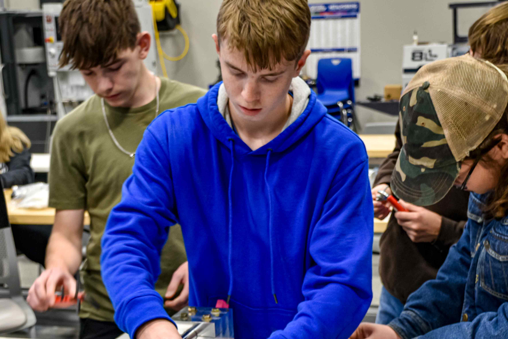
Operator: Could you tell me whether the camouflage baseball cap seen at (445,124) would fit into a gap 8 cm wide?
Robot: nope
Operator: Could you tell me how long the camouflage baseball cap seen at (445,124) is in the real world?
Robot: about 26 cm
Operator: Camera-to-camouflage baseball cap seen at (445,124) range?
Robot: about 177 cm
